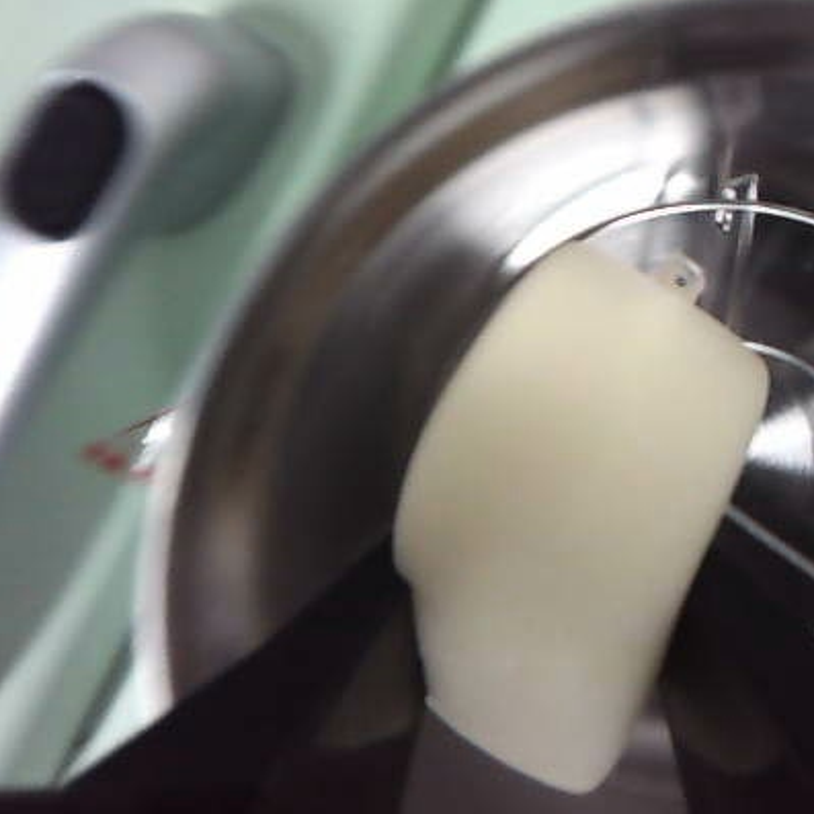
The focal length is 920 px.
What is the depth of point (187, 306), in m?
0.169
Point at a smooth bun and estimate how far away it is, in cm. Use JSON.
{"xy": [575, 538], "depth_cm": 9.2}
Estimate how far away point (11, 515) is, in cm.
16.5
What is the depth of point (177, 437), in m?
0.116
